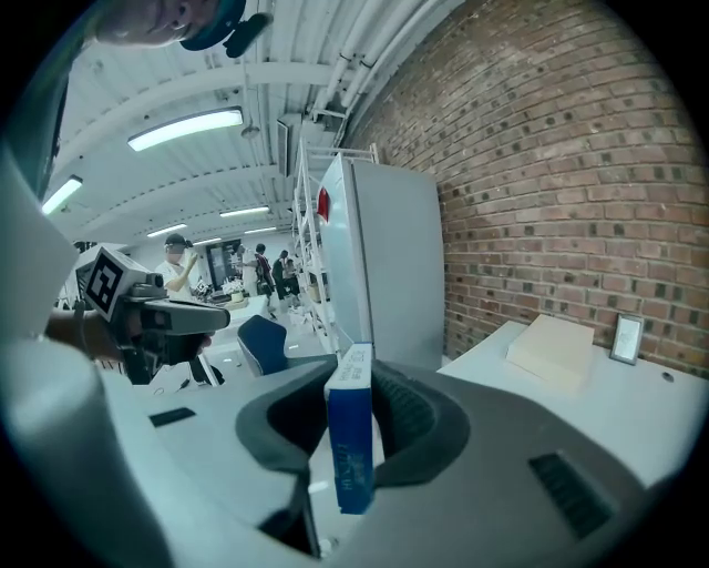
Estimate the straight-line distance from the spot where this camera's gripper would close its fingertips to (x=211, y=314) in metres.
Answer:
0.18

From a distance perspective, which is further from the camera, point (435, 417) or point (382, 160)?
point (382, 160)

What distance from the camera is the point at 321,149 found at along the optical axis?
1.01 m

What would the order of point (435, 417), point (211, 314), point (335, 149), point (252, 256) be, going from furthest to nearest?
point (252, 256)
point (335, 149)
point (211, 314)
point (435, 417)

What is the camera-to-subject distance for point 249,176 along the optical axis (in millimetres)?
2398

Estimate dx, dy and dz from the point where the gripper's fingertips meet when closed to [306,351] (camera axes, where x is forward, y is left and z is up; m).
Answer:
(1.876, 0.584, -0.801)

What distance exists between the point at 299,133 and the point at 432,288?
2.08 metres

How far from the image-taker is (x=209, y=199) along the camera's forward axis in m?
2.75

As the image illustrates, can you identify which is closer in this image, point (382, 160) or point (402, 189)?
point (402, 189)

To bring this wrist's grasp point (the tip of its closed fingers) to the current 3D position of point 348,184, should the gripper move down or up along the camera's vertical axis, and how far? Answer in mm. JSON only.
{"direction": "up", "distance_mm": 435}

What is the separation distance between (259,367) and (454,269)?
3.800 feet

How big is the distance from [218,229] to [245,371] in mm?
3518

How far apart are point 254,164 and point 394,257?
3.11 metres

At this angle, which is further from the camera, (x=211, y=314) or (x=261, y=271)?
(x=261, y=271)

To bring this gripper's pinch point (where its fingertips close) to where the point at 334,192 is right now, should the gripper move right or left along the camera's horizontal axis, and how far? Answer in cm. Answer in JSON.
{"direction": "left", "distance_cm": 7.8}

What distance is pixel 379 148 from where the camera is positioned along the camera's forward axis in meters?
1.22

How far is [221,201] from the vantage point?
301.0cm

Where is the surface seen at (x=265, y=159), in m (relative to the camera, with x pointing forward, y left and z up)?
(2.211, 1.457, 2.056)

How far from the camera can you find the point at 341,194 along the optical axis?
61.6 cm

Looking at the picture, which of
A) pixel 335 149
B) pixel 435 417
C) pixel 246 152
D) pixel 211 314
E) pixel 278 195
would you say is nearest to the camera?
pixel 435 417

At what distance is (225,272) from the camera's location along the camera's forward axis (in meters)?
3.52

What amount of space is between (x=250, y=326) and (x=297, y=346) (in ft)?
4.59

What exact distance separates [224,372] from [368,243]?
2.14 m

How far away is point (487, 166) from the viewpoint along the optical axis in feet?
1.78

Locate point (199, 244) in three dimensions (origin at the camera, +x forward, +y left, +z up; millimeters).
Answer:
(3194, 3749, 946)

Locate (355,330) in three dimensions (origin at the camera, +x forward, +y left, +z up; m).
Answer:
(0.768, -0.008, -0.219)

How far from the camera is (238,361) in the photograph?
175.9 cm
